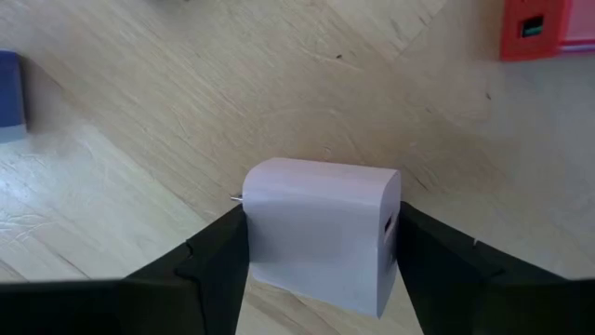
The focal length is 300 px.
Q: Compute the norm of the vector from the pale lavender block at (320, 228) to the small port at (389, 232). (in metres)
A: roughly 0.021 metres
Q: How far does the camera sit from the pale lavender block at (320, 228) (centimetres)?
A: roughly 8.6 centimetres
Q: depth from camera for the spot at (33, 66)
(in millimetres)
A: roughly 117 millimetres
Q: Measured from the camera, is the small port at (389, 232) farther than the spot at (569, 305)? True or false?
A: true
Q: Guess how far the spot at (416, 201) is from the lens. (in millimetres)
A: roughly 109 millimetres
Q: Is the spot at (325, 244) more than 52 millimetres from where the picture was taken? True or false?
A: true
